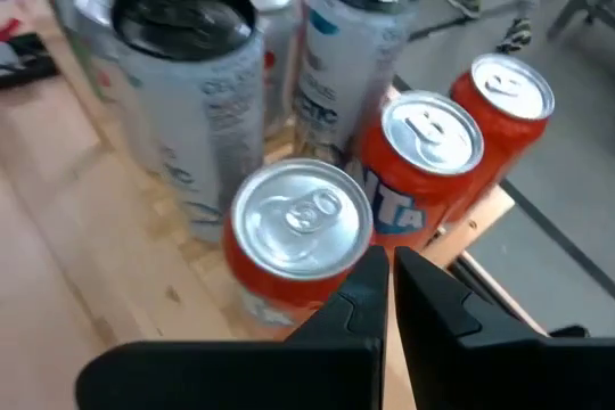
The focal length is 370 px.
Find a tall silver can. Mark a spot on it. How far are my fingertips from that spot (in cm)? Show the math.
Where the fingertips would meet: pixel (397, 264), depth ≈ 10.9 cm
Tall silver can: pixel (358, 29), depth ≈ 18.0 cm
Forward = object depth - fingertip depth = 18.0 - 10.9 = 7.1 cm
Right of the fingertips ≈ -1.2 cm
Down from the fingertips ≈ -10.3 cm
Distance = √(forward² + right² + down²) = √(7.1² + (-1.2)² + (-10.3)²) = 12.6 cm
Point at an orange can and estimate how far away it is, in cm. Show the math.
Pixel: (418, 153)
Edge pixels: (363, 133), (454, 203)
Size in the image = √((454 - 363)² + (203 - 133)²) = 115 px
Real size ≈ 5.9 cm
Depth = focal length × real size / size in the image = 370 × 5.9 / 115 = 19.0 cm
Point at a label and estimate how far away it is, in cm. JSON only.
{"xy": [399, 215], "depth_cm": 19.5}
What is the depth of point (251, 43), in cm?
14.4
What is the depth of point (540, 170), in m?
1.812
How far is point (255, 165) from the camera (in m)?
0.204
